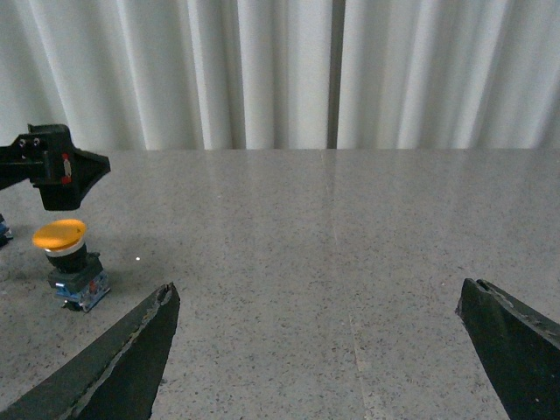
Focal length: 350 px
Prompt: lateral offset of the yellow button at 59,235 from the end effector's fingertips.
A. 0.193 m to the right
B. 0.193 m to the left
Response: B.

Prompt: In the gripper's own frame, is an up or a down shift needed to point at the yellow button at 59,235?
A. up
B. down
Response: B.

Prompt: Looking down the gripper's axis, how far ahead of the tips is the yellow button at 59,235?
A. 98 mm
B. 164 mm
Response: B.

